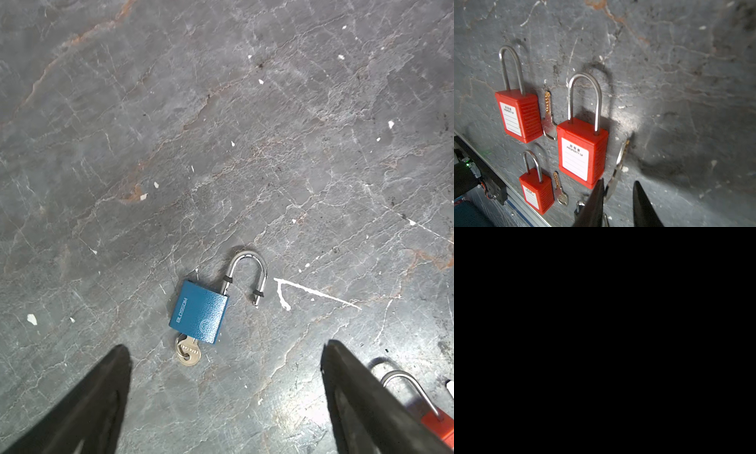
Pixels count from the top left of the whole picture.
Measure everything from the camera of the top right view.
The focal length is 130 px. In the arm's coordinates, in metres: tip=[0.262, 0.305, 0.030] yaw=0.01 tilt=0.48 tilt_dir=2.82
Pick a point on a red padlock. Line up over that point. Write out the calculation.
Red padlock: pixel (582, 151)
Going straight down, the gripper lands at: (626, 169)
Offset right in the image ≈ -0.029 m
Offset up in the image ≈ 0.020 m
Image right, in the arm's axes = (cos(yaw), sin(yaw)) = (cos(0.01), sin(0.01)) = (1.000, 0.010)
Image up, in the arm's axes = (-sin(yaw), cos(yaw)) = (-0.010, 1.000)
Move = offset right × image right + offset up × image up = -0.029 × (1.000, 0.010) + 0.020 × (-0.010, 1.000) = (-0.029, 0.020) m
New position = tip + move = (0.262, 0.305) + (-0.029, 0.020) = (0.233, 0.325) m
Length of the move = √((-0.029)² + 0.020²) = 0.035 m
Lined up before the move (within 0.02 m)? 0.035 ≥ 0.02, so no
